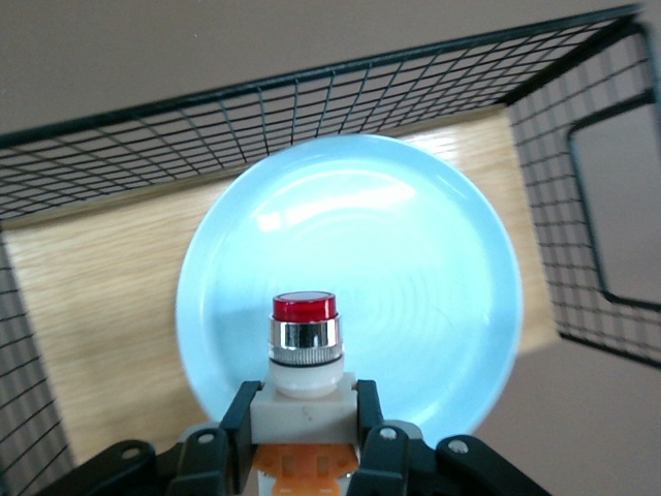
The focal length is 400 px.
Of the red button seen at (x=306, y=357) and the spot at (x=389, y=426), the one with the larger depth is the red button seen at (x=306, y=357).
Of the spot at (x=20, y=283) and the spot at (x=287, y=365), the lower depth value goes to the spot at (x=287, y=365).
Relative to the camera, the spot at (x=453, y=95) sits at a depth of 243 mm.
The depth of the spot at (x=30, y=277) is 214 mm.
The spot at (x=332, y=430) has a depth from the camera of 141 mm.
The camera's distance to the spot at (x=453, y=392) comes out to 244 mm.
